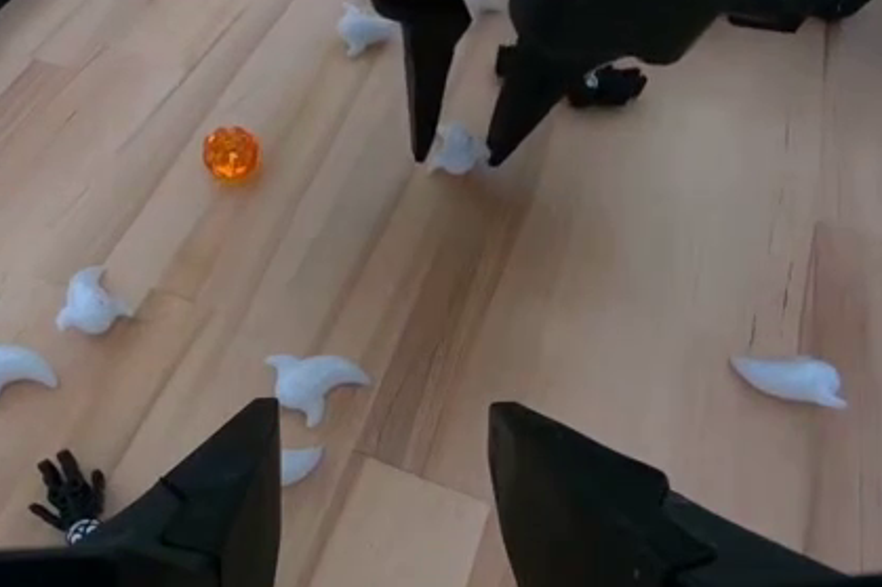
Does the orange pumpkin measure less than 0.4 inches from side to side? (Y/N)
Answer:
N
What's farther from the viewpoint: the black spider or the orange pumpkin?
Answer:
The farther one is the orange pumpkin.
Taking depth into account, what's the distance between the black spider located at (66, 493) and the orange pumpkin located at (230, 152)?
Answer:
Around 5.7 inches, point to point.
